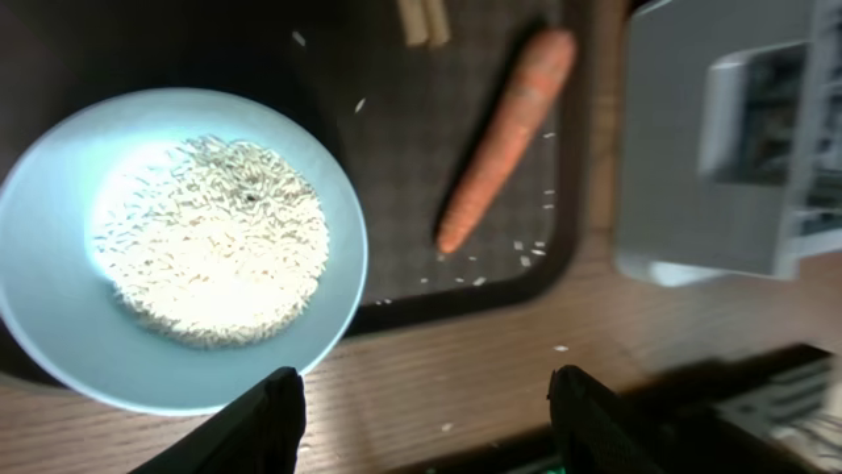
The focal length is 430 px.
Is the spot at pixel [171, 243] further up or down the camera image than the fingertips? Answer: up
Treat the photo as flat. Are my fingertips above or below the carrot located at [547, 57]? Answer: below
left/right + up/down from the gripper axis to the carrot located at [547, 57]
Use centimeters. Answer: right 6.2; up 6.0
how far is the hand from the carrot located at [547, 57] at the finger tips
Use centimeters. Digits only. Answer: 18.1
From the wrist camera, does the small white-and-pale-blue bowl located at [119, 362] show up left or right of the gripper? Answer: left
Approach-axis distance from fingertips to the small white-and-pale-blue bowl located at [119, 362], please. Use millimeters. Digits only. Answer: 53
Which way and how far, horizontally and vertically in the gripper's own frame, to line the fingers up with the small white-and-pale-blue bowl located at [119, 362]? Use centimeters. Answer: left 11.6; down 4.2
